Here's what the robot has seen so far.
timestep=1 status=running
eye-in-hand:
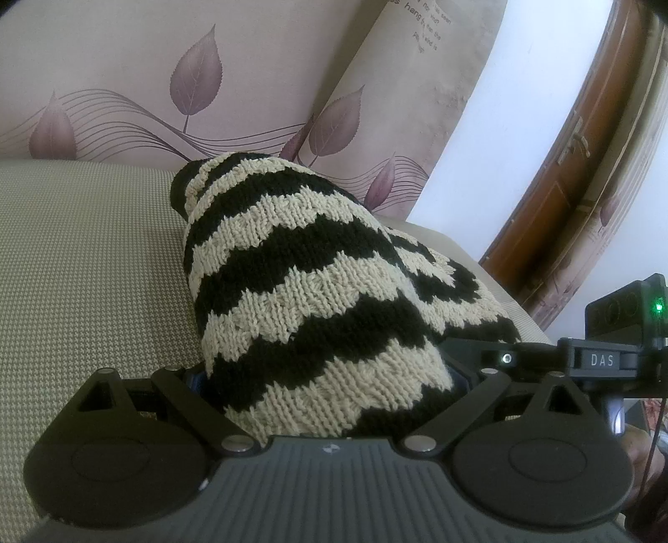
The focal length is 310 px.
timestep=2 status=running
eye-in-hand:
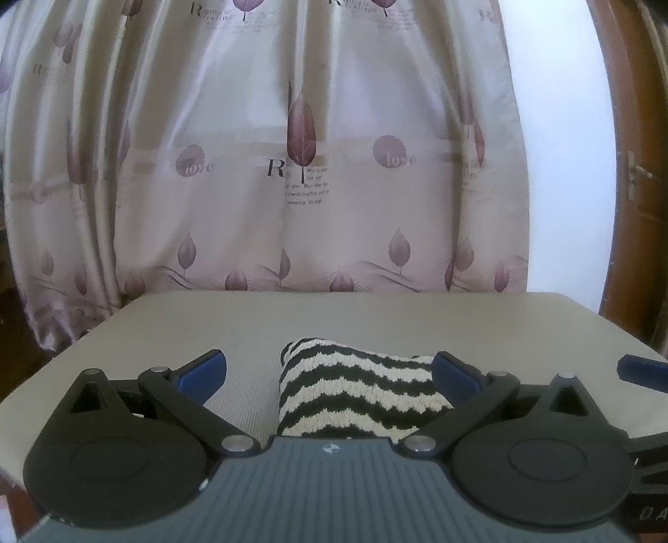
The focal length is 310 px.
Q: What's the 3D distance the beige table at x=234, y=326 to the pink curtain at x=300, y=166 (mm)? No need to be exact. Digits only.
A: 341
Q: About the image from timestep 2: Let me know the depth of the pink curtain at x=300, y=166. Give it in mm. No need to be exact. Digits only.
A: 614
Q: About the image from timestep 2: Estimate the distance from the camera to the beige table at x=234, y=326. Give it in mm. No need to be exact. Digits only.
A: 555
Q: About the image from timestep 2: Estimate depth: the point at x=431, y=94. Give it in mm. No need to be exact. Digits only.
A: 620
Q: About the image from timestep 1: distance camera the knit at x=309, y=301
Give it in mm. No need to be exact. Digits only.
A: 102
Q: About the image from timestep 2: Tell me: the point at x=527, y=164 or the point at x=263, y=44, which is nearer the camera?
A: point at x=263, y=44
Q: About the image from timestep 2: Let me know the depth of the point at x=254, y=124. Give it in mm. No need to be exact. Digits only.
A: 648
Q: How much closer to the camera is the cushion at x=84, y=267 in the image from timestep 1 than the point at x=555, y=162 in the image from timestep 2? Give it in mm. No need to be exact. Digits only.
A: 536
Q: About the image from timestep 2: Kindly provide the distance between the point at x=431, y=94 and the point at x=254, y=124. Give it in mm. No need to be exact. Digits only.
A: 422
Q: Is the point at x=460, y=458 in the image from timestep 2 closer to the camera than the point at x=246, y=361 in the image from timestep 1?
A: Yes.
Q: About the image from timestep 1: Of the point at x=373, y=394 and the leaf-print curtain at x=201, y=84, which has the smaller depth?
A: point at x=373, y=394
